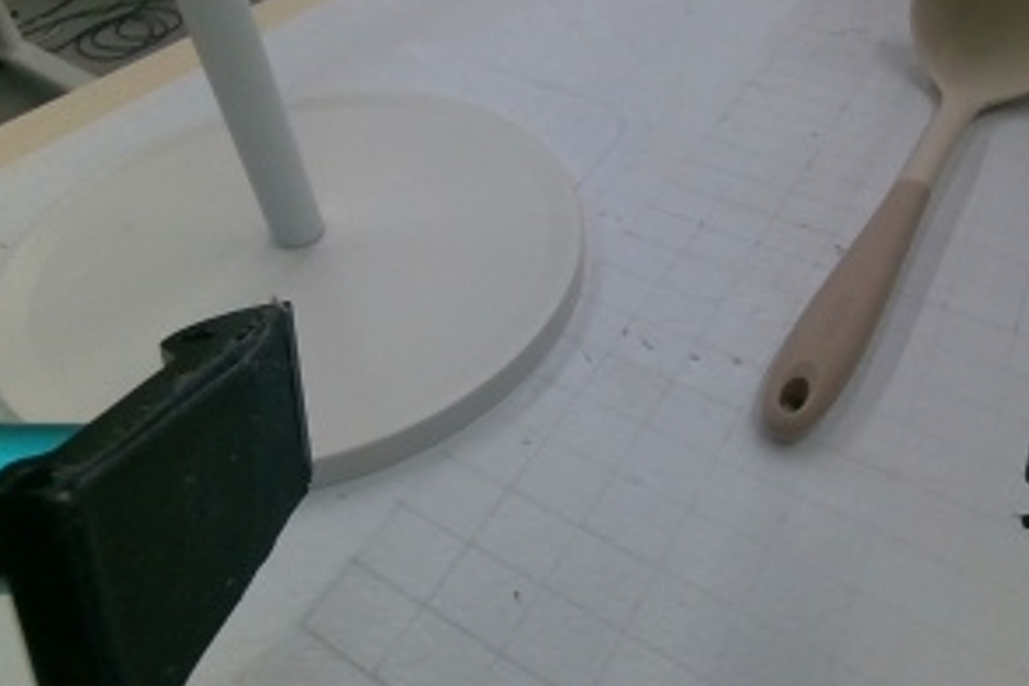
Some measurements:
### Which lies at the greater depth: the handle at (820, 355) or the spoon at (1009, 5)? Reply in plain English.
Between the handle at (820, 355) and the spoon at (1009, 5), the more distant from the lens is the spoon.

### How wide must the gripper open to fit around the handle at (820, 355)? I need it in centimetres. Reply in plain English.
The real-world width of the handle at (820, 355) is close to 2.0 centimeters.

